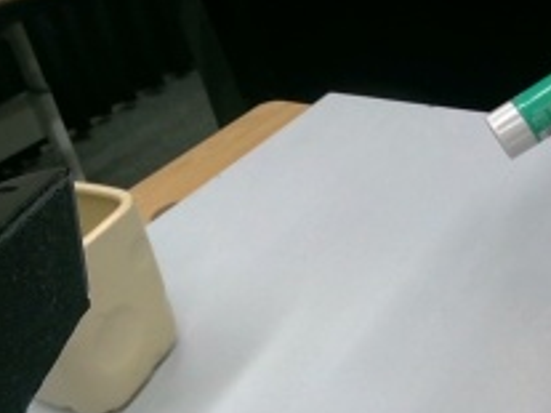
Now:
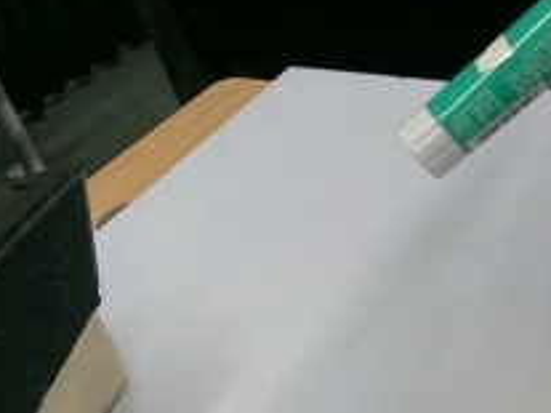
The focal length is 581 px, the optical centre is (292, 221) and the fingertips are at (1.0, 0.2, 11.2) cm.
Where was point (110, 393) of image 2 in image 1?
[164, 346]
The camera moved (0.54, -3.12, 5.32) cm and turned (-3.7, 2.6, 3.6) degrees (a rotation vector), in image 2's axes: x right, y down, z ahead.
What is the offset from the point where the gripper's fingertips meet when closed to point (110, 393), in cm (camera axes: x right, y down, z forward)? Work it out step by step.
Same point in image 1: (164, 346)
Lens distortion: small
With the camera's turn undone = (164, 346) rotated by (3.7, -2.6, -3.6) degrees = (145, 317)
Disparity in y = 317 − 393 = -76 px
Pixels from centre = 317 − 221 = 96 px
Depth = (focal length × move down − pixels from centre × move ahead) ÷ disparity = (581 × (-3.12) − 96 × 5.32) ÷ (-76) = (-1812.72 − 510.72) ÷ (-76) = -2323.44 ÷ (-76) = 30.6 cm
Right of the camera = (x − centre x) × depth ÷ focal length = (110 − 292) × 30.6 ÷ 581 = -9.6 cm
Down from the camera = (y − centre y) × depth ÷ focal length = (393 − 221) × 30.6 ÷ 581 = 9.1 cm
Offset = (right, down, depth) − fingertips = (-9.6, 9.1, 30.6) − (1.0, 0.2, 11.2) = (-10.6, 8.9, 19.4) cm
Between the fingers? no
